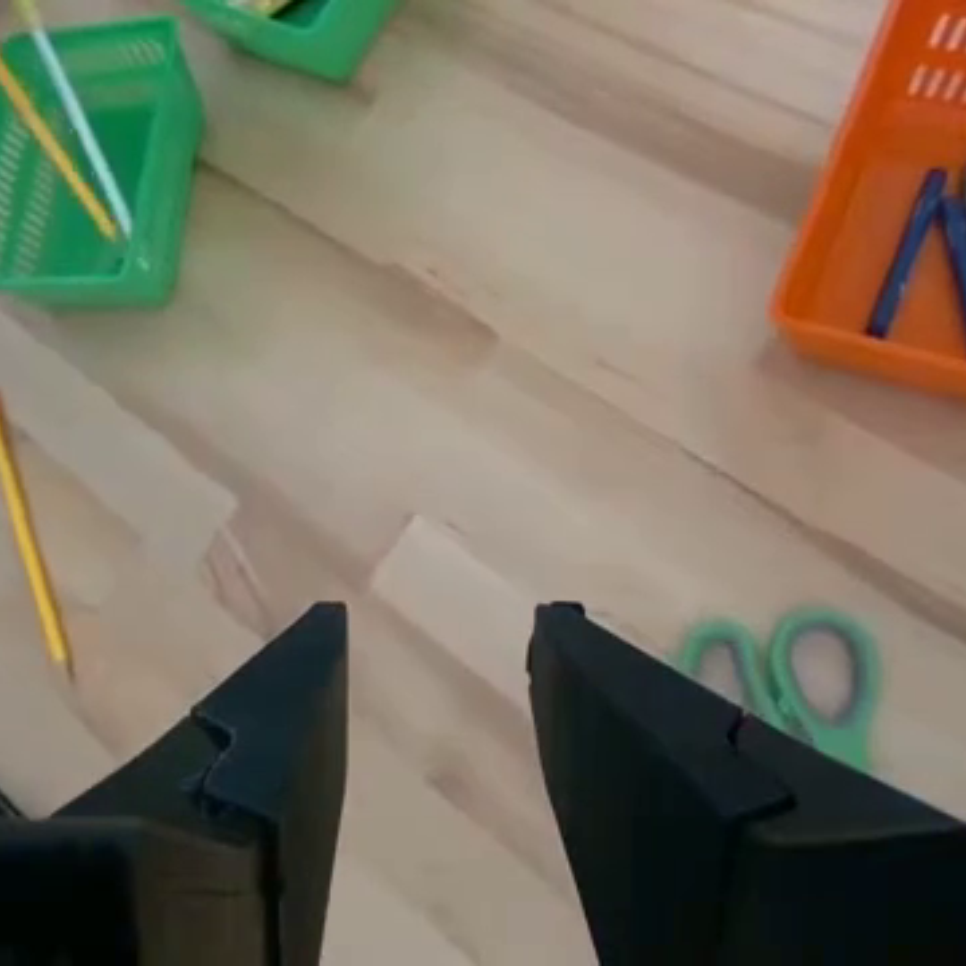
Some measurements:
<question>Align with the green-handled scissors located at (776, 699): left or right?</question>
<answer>right</answer>
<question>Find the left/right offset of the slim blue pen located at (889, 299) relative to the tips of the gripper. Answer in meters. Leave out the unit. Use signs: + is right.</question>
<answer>+0.209</answer>
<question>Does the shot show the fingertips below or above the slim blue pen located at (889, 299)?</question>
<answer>below</answer>
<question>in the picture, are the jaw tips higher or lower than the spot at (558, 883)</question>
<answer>higher</answer>
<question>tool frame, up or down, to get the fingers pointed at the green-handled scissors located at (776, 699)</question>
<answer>down</answer>
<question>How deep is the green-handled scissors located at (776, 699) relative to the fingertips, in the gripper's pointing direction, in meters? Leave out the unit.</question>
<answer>0.198</answer>
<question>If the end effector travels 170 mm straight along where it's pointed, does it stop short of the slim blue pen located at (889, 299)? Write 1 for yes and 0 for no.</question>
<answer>1</answer>
